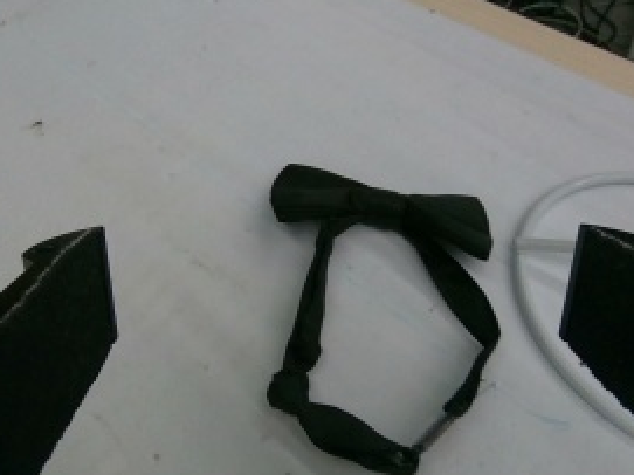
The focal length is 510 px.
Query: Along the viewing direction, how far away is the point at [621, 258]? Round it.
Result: 9 cm
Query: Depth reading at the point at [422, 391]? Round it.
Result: 19 cm
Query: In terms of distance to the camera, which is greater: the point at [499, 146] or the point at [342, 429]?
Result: the point at [499, 146]
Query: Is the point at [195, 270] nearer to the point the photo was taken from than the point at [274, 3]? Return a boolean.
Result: true
